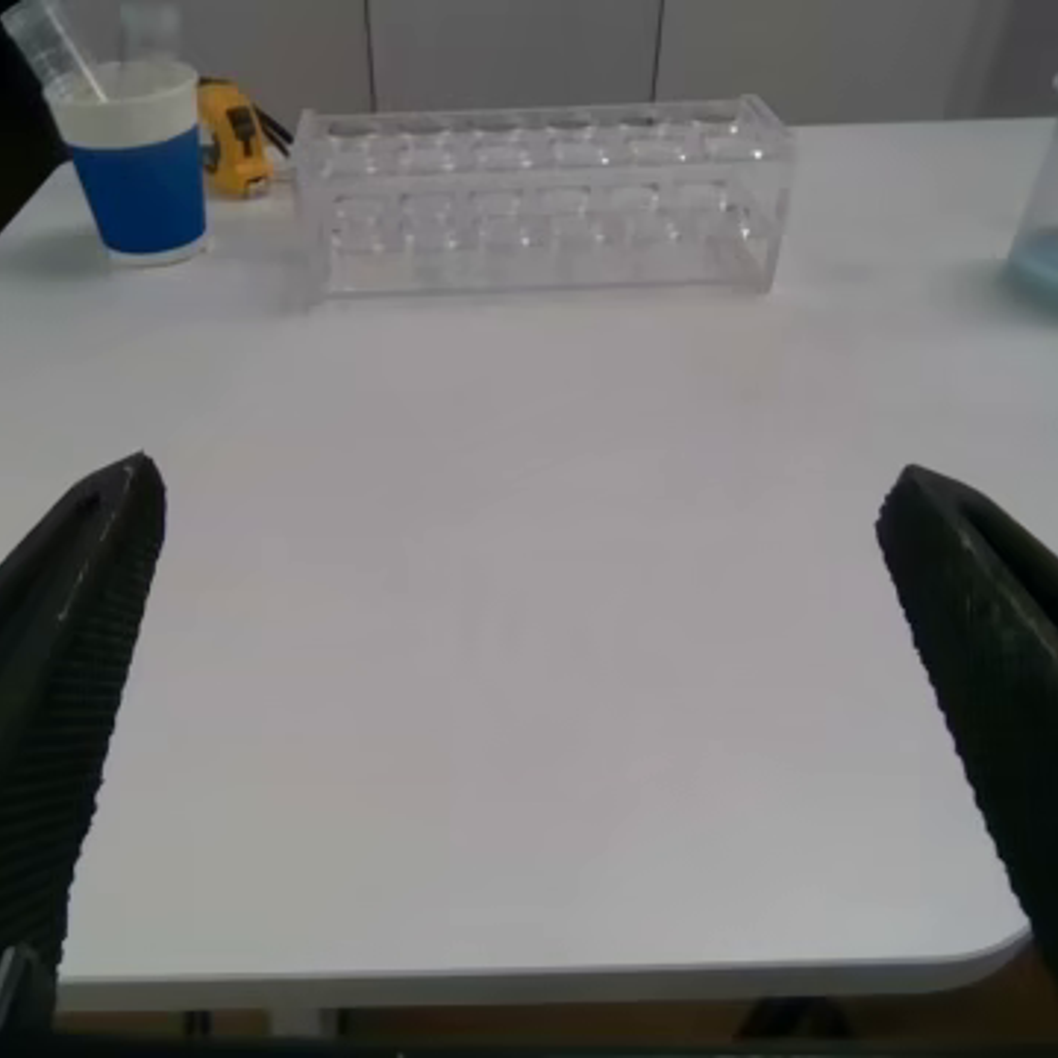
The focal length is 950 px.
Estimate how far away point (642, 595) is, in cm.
31.7
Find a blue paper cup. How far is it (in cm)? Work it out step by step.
Position in the image: (133, 133)
Endpoints: (120, 67), (133, 263)
Apparent size = √((133 − 120)² + (263 − 67)²) = 196 px
Physical size ≈ 9.8 cm
Distance = focal length × physical size / apparent size = 950 × 9.8 / 196 = 47.5 cm
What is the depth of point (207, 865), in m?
0.248
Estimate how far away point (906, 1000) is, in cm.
22.9
